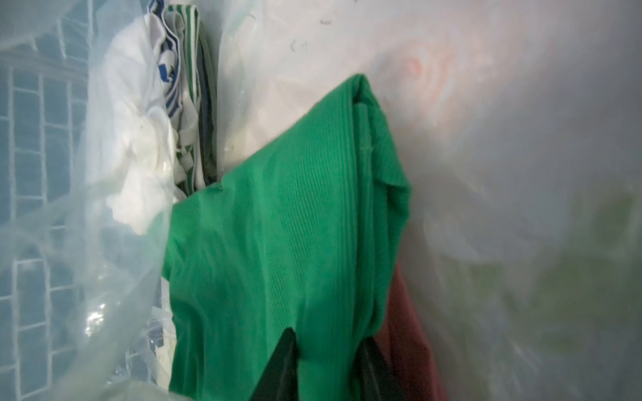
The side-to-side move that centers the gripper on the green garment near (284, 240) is 1.9 cm to the left.
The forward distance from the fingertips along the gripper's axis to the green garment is 2.9 cm.
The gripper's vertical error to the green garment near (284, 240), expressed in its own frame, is 2.4 cm up.
